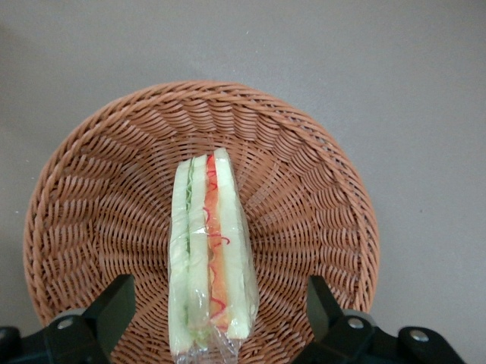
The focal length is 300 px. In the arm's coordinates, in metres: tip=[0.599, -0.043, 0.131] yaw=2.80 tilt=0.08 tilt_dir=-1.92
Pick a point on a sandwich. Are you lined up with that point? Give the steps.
Sandwich: pixel (209, 251)
Going straight down, the gripper lands at: (225, 264)
Error right in the image ≈ -0.011 m
Error up in the image ≈ 0.007 m
Image right, in the arm's axes = (cos(yaw), sin(yaw)) = (cos(2.80), sin(2.80)) = (-0.942, 0.335)
Image up, in the arm's axes = (-sin(yaw), cos(yaw)) = (-0.335, -0.942)
Move = error right × image right + error up × image up = -0.011 × (-0.942, 0.335) + 0.007 × (-0.335, -0.942) = (0.008, -0.010) m
Goal = tip + move = (0.599, -0.043) + (0.008, -0.010) = (0.607, -0.053) m
Length of the move = √(0.008² + (-0.010)²) = 0.013 m
Lined up (within 0.02 m)? 0.013 < 0.02, so yes
